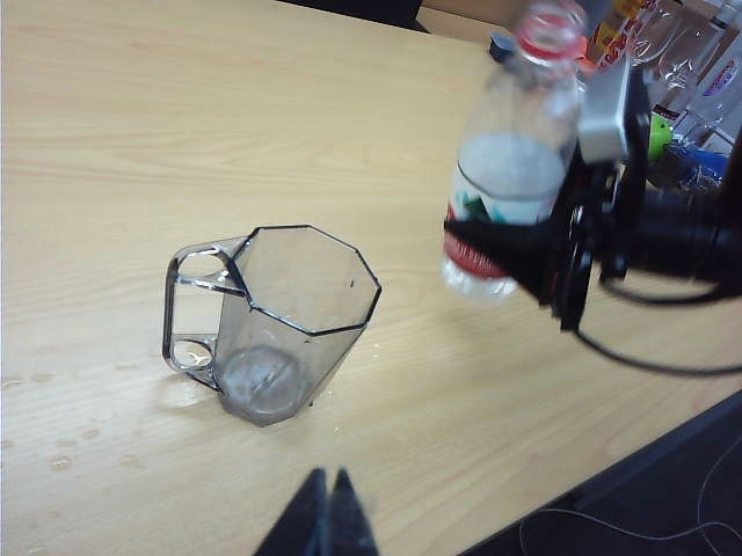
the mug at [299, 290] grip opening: 10 cm.
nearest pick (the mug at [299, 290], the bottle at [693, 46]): The mug.
